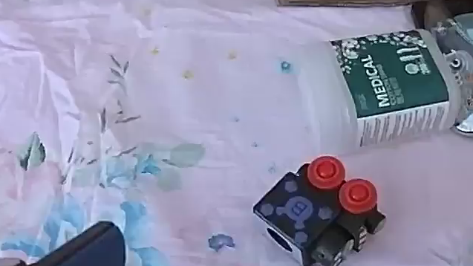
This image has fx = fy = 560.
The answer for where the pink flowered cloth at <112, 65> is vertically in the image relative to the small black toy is up.
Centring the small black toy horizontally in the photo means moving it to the left.
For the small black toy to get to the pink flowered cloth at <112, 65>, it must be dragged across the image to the left.
